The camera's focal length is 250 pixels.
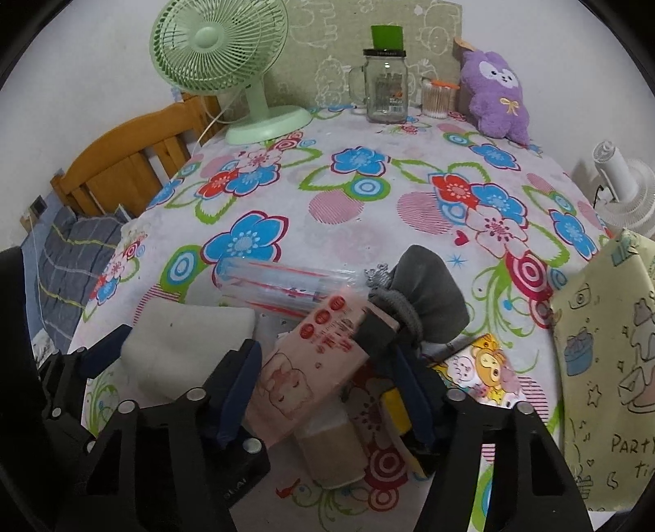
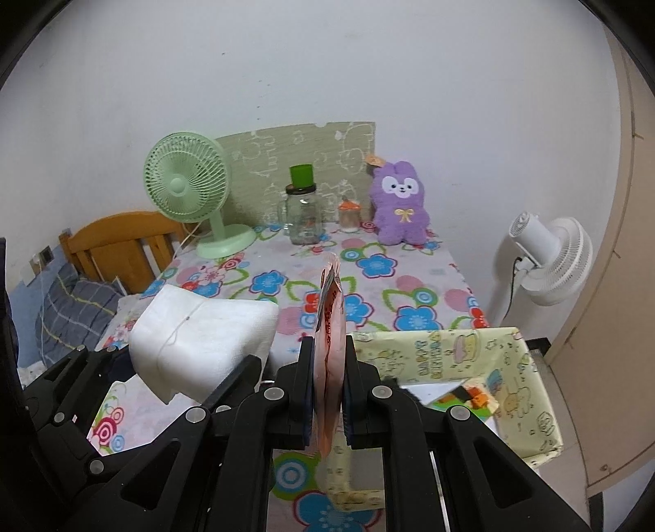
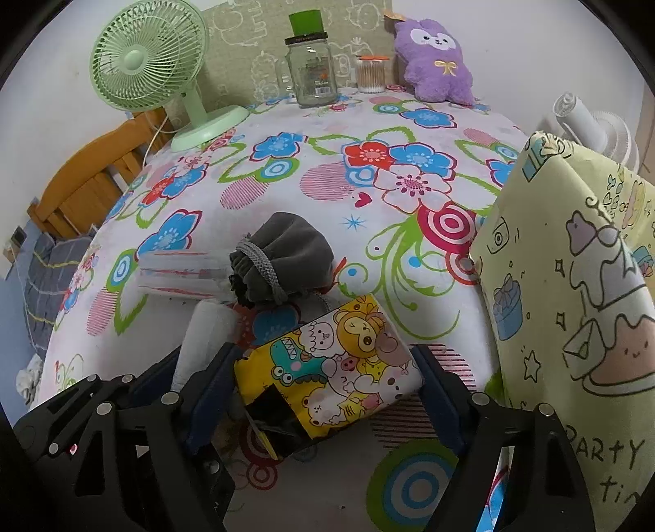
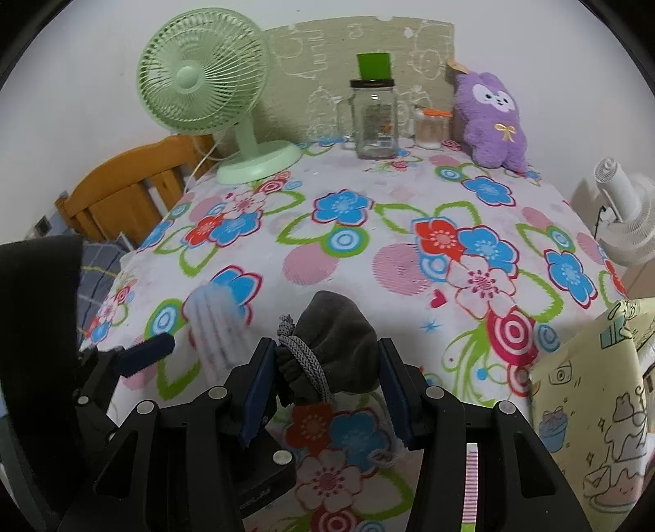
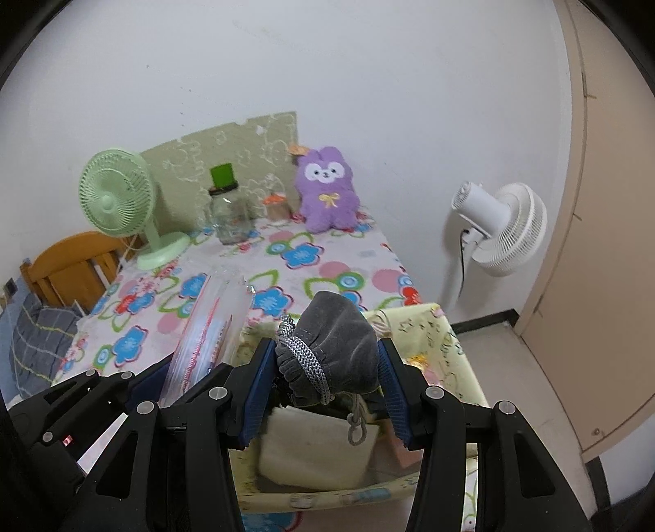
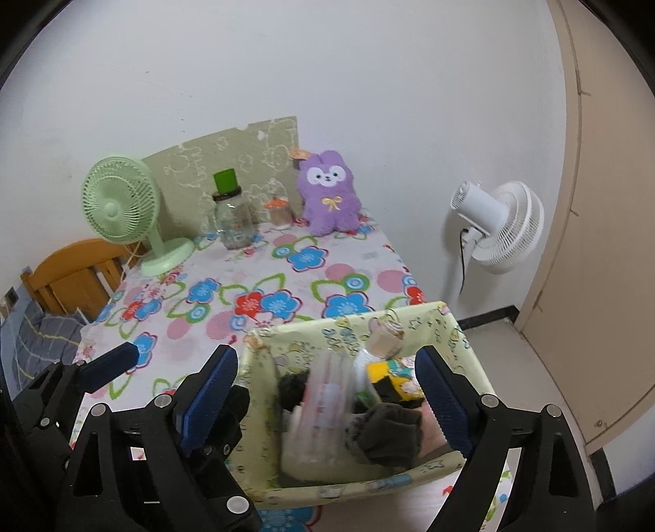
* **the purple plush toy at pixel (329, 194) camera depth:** 21.5in
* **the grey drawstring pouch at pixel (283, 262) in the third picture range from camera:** 5.0in
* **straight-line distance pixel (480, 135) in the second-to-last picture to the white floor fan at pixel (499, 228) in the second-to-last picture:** 12.1in
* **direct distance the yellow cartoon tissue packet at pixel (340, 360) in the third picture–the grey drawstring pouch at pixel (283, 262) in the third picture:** 2.2in
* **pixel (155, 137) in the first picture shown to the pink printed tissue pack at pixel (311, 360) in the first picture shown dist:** 28.3in
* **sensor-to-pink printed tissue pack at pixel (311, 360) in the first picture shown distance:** 4.6in
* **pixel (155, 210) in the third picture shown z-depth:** 10.1in
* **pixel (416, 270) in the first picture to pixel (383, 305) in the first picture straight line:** 1.1in
